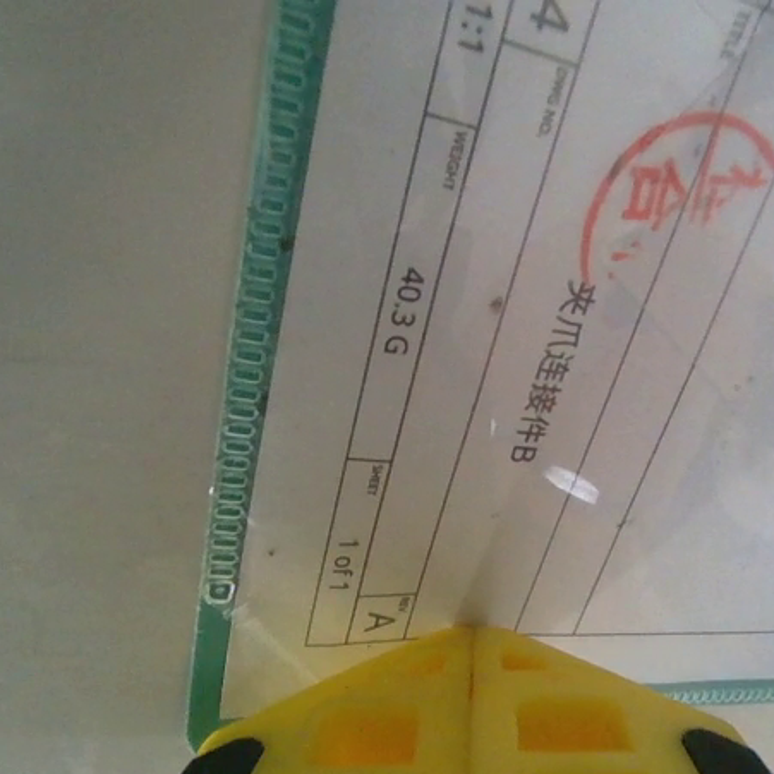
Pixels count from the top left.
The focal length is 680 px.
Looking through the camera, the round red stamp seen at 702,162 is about 7.2cm away.
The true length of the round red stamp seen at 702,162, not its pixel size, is 2.2cm.
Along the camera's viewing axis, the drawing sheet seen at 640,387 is 8.4cm out.
